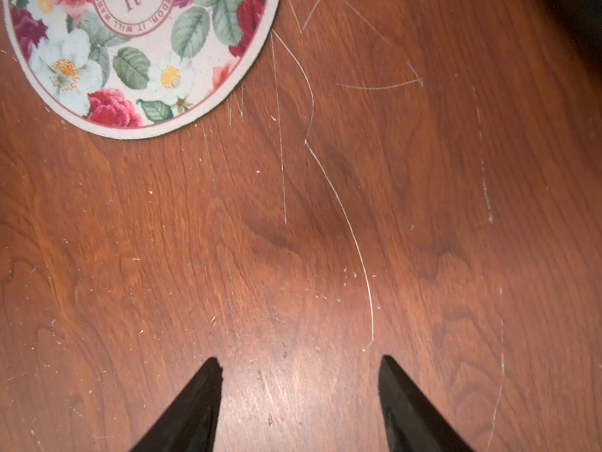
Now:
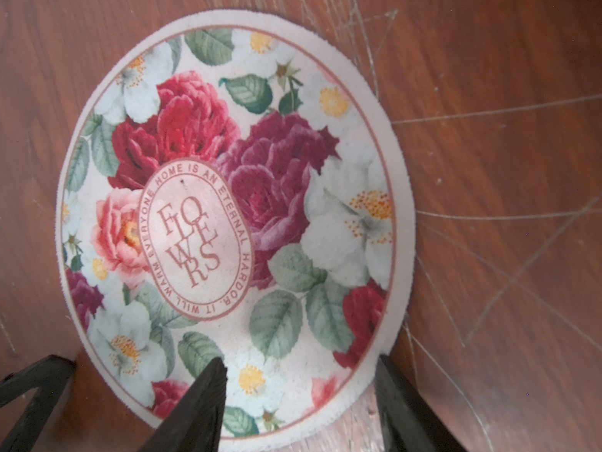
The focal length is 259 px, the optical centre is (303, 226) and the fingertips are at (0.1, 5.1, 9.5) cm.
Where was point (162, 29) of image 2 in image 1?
out of view
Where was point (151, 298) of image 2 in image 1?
[92, 24]
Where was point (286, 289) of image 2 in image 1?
[199, 5]
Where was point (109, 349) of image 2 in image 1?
[49, 73]
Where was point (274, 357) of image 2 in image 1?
[188, 57]
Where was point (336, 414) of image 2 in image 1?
[228, 90]
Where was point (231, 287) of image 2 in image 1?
[159, 8]
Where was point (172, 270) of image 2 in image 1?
[111, 0]
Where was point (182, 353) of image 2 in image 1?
[115, 65]
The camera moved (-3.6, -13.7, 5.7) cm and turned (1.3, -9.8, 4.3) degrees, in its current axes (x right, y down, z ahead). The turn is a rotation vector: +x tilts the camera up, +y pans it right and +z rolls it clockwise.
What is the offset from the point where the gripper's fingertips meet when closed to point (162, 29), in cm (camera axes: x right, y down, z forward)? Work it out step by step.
In image 1: out of view, so can't triangulate
Depth ≈ 11.9 cm
Right of the camera ≈ -6.5 cm
Down from the camera ≈ -8.5 cm
From the fingertips = (right, down, depth) − fingertips = (-6.5, -8.5, 11.9) − (0.1, 5.1, 9.5) = (-6.6, -13.6, 2.4) cm
Between the fingers? no
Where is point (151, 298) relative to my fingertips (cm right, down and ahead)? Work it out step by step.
In image 1: (92, 24)
Lens distortion: small, but non-square pixels can throw off triangulation
Depth ≈ 12.6 cm
Right of the camera ≈ -7.4 cm
Down from the camera ≈ 3.3 cm
From the fingertips = (right, down, depth) − fingertips = (-7.4, 3.3, 12.6) − (0.1, 5.1, 9.5) = (-7.5, -1.8, 3.1) cm
Between the fingers? no
